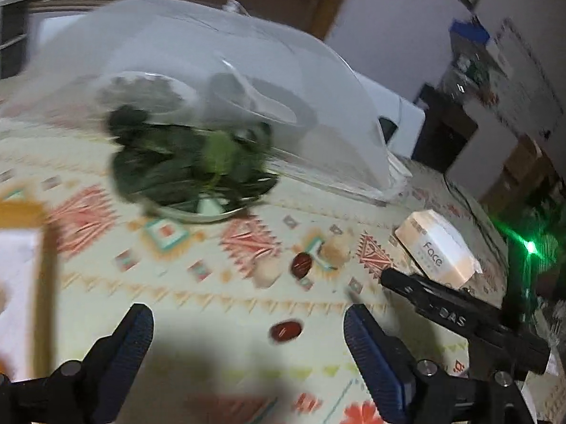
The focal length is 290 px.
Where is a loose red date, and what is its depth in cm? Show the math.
Pixel: (286, 331)
Edge pixels: (270, 337), (302, 324)
Apparent span = √((302 - 270)² + (337 - 324)²) = 35 px
Physical span ≈ 3.0 cm
Depth = focal length × physical span / apparent span = 290 × 3.0 / 35 = 24.9 cm
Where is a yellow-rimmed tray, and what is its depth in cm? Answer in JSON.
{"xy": [38, 287], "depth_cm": 16.6}
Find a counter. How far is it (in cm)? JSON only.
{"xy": [204, 382], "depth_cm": 20.0}
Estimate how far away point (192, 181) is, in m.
0.29
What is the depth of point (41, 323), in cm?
16.0
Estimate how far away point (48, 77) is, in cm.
31.1
